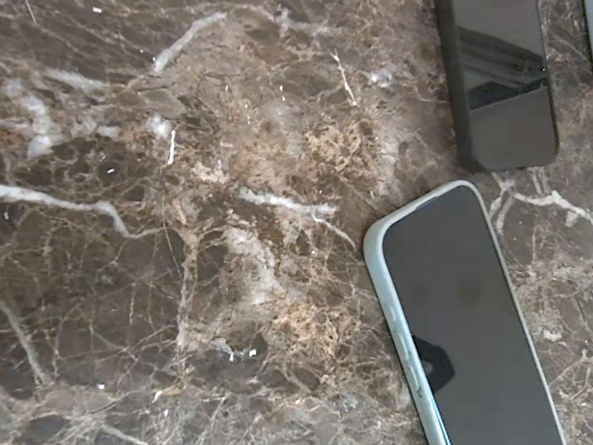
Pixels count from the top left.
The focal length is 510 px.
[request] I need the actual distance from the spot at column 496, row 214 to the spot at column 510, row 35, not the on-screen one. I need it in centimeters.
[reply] 9.3 centimeters
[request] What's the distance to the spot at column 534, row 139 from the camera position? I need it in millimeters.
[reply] 303 millimeters
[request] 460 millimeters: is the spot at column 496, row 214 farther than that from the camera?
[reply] nope
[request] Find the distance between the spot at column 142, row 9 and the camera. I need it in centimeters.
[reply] 18.7 centimeters
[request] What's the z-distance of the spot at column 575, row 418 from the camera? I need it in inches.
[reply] 12.2 inches
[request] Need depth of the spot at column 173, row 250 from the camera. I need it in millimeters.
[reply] 185 millimeters
